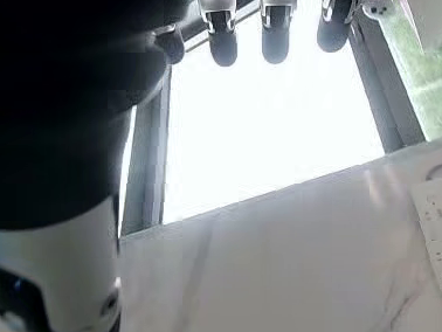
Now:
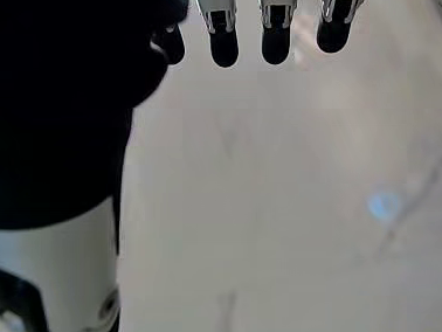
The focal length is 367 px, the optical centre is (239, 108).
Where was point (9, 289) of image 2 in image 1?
on the gripper
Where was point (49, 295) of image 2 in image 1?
on the gripper
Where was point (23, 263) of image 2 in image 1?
on the gripper
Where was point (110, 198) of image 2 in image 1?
on the gripper
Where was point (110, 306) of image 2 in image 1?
on the gripper
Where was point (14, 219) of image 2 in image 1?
on the gripper
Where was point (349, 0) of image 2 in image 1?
on the gripper
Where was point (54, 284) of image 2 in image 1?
on the gripper
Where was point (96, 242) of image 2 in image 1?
on the gripper
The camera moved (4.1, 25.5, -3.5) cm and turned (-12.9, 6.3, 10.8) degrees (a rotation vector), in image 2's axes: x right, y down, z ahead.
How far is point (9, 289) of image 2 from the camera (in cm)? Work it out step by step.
Same point in image 1: it moves with the camera, so can't triangulate
Estimated depth: about 5.9 cm
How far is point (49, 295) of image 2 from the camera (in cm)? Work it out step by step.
Same point in image 1: it moves with the camera, so can't triangulate
Estimated depth: about 6.0 cm
